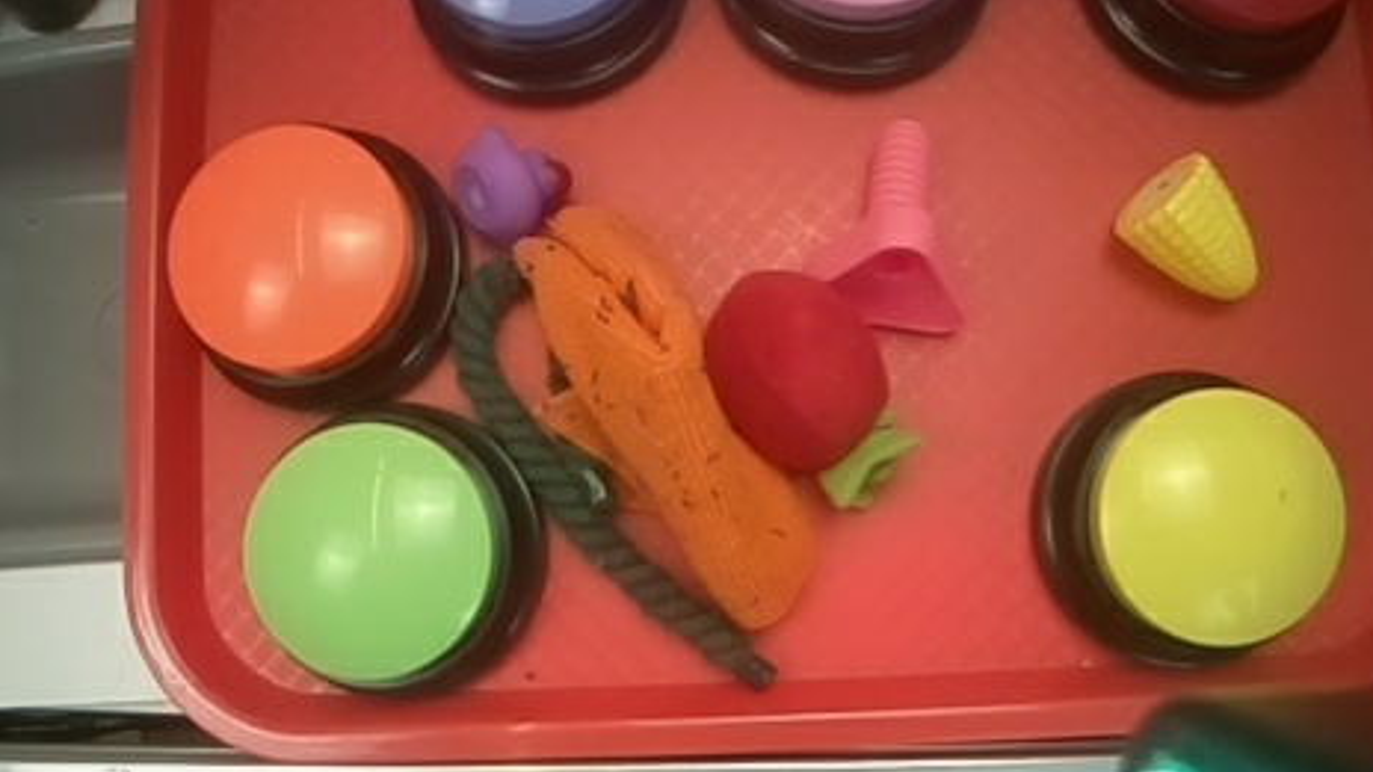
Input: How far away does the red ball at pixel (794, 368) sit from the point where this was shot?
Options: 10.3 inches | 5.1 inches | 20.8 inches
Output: 10.3 inches
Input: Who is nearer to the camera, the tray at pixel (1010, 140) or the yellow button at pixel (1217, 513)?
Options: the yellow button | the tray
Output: the yellow button
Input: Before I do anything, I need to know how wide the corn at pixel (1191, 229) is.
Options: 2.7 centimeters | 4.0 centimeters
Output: 2.7 centimeters
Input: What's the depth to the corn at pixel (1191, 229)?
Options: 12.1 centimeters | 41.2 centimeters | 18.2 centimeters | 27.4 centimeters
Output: 27.4 centimeters
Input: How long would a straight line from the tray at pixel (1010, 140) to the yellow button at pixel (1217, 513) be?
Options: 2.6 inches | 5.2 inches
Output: 5.2 inches
